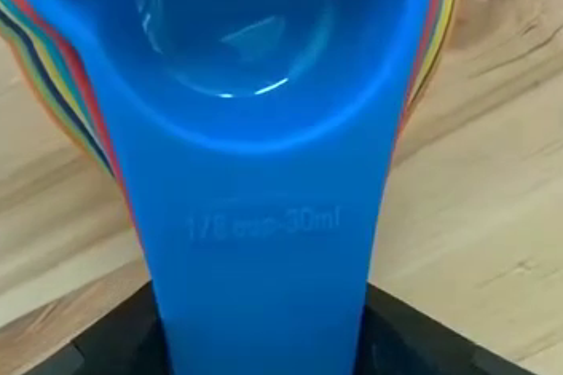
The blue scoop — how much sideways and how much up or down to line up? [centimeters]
Left: 0.6 centimeters and up: 5.5 centimeters
